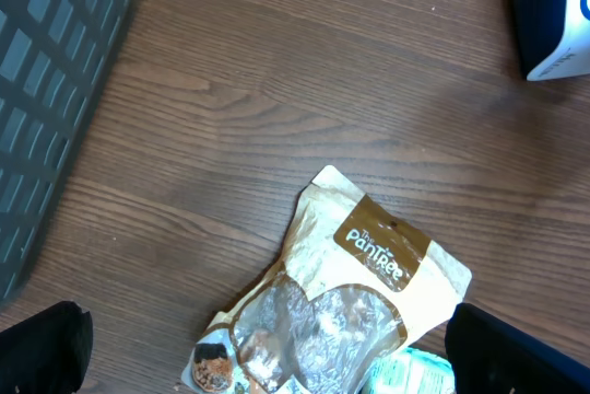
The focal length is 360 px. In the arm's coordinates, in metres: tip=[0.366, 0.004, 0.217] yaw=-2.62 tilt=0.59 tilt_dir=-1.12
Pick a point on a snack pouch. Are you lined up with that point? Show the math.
Snack pouch: pixel (365, 273)
Going straight down, the gripper lands at: (243, 268)
Gap right in the picture ≈ 0.098 m
Gap up in the picture ≈ -0.001 m
Picture right, in the arm's axes = (cos(yaw), sin(yaw)) = (cos(-2.62), sin(-2.62)) = (-0.867, -0.498)
Picture up, in the arm's axes = (-sin(yaw), cos(yaw)) = (0.498, -0.867)
Move = gap right × picture right + gap up × picture up = 0.098 × (-0.867, -0.498) + (-0.001) × (0.498, -0.867) = (-0.085, -0.048) m
Goal = tip + move = (0.366, 0.004) + (-0.085, -0.048) = (0.281, -0.044) m
Length of the move = √((-0.085)² + (-0.048)²) = 0.098 m
Lined up (within 0.02 m)? 0.098 ≥ 0.02, so no
